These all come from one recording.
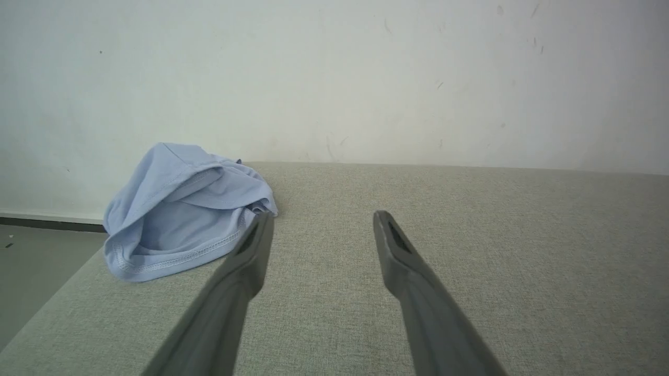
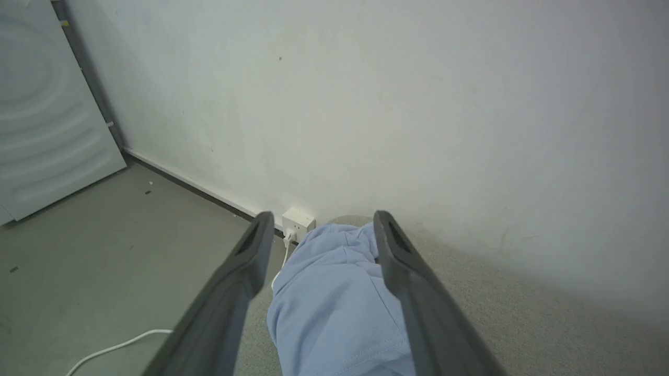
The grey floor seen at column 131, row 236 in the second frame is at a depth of 88.8cm.
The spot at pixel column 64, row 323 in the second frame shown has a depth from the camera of 63.9cm.
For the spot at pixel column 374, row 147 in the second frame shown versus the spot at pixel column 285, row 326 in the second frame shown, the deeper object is the spot at pixel column 374, row 147 in the second frame shown.
